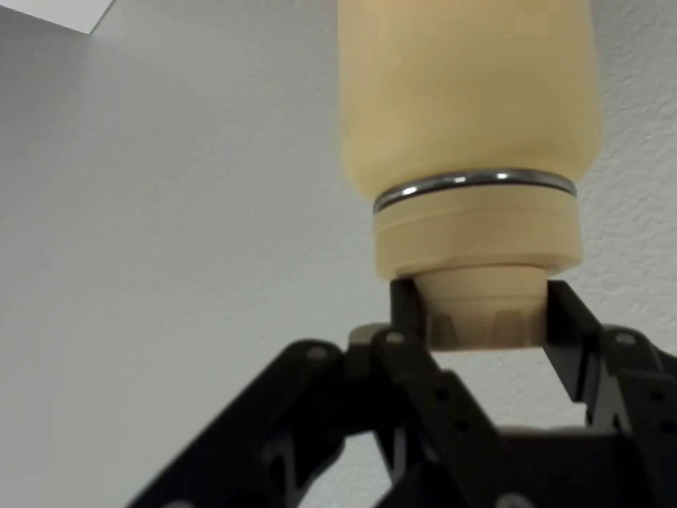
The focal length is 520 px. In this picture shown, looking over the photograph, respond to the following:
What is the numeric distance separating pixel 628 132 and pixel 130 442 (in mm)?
723

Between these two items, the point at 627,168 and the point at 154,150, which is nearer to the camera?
the point at 627,168

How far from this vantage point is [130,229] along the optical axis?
2.566 ft

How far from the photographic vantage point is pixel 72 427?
34.21 inches

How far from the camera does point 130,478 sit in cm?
74.2

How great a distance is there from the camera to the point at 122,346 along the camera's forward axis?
30.65 inches

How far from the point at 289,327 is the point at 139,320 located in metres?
0.303

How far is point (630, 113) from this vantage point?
329mm

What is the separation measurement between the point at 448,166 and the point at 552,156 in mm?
30

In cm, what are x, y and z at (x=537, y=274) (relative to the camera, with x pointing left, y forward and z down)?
(-5.8, 14.7, 0.6)

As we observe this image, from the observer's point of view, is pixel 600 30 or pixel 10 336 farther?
pixel 10 336

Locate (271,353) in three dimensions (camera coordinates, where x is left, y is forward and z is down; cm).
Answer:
(7.1, 56.5, 10.7)

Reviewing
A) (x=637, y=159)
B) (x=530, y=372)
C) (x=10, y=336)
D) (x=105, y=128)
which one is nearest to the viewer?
(x=637, y=159)

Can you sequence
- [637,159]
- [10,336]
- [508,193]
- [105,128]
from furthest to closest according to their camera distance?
[10,336], [105,128], [637,159], [508,193]

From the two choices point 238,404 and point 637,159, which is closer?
point 238,404

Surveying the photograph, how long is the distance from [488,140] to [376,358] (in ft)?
0.218

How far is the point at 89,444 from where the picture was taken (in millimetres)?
828

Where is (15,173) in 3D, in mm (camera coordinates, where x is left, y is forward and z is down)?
(651, 1113, -163)

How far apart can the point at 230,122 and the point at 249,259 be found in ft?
0.559

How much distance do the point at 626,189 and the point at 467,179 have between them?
24.4 centimetres

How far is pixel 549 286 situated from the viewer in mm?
153

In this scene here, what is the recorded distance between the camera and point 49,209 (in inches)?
38.95

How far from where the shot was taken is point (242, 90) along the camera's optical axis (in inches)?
24.35
